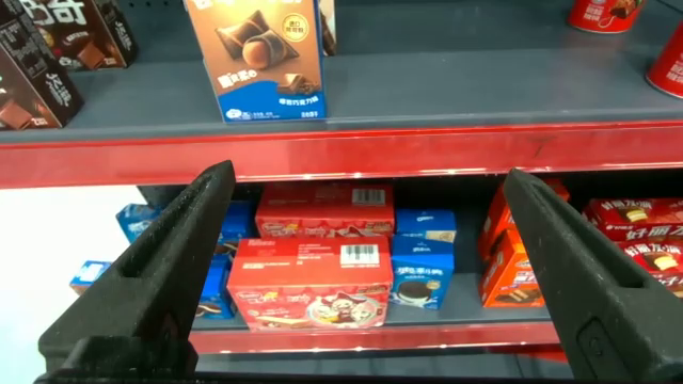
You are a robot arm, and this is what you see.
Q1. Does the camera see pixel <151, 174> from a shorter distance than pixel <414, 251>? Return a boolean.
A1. True

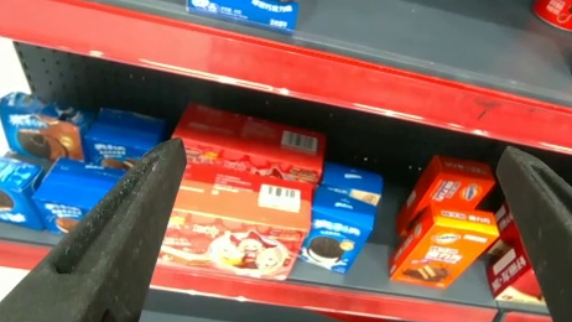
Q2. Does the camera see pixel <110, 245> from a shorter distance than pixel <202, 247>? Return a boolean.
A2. True

